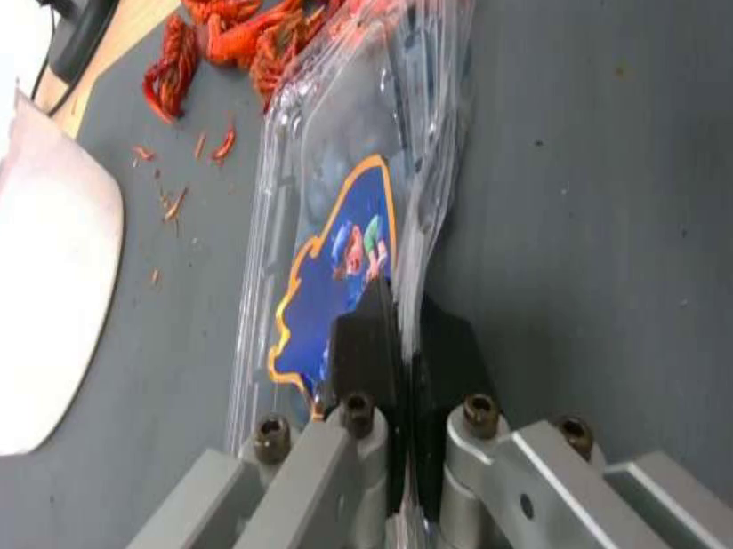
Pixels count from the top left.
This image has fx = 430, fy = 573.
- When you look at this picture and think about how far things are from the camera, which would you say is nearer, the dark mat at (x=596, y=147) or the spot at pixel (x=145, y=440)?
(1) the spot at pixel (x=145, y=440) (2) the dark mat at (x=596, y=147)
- 2
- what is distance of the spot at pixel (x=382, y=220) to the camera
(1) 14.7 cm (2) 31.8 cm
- 1
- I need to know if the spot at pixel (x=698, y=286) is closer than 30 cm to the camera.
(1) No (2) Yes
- 2
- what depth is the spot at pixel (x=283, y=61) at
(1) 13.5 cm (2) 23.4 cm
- 2
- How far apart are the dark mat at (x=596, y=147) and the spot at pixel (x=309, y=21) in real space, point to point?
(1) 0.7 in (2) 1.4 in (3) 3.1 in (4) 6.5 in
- 4
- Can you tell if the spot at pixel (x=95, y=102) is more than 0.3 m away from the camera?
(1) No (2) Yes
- 2
